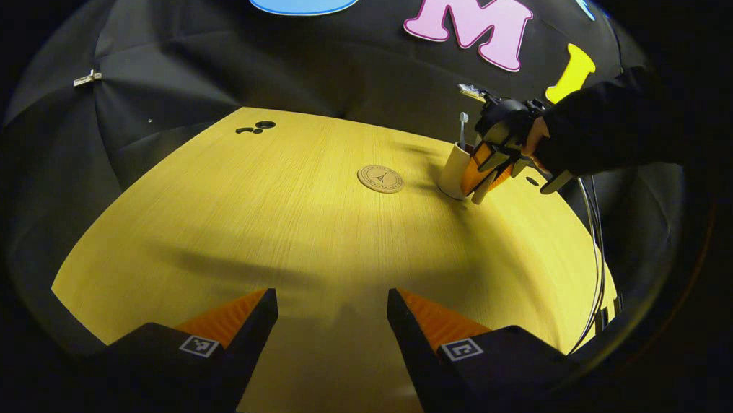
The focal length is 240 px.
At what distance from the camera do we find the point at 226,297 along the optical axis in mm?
192

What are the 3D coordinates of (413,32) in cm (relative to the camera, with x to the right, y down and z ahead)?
(13.1, -46.6, 39.5)

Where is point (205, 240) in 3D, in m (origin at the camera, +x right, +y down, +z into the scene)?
(-0.198, 0.053, 0.236)

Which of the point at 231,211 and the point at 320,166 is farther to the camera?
the point at 320,166

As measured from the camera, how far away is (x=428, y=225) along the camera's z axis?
1.197ft

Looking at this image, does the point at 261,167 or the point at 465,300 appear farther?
the point at 261,167

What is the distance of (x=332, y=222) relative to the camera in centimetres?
32.3

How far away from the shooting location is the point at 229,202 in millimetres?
298

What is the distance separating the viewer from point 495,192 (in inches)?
19.96

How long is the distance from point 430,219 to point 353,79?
445 mm

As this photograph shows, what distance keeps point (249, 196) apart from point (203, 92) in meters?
0.467

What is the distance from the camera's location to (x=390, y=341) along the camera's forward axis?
7.96 inches

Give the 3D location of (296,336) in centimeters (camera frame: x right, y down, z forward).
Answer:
(-6.3, 14.4, 18.4)

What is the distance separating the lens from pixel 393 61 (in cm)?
47.2

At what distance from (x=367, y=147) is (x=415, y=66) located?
27.9cm

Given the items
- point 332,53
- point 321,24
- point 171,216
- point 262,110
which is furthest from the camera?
point 262,110

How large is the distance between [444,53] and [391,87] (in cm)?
18.4

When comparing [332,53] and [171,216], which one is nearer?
[171,216]

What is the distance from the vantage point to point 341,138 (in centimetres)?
54.1

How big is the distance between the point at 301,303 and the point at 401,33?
0.631 metres

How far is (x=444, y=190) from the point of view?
0.453 metres

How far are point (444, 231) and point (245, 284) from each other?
0.298m

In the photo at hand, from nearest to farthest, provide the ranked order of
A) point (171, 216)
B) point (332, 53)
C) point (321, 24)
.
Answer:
1. point (171, 216)
2. point (321, 24)
3. point (332, 53)
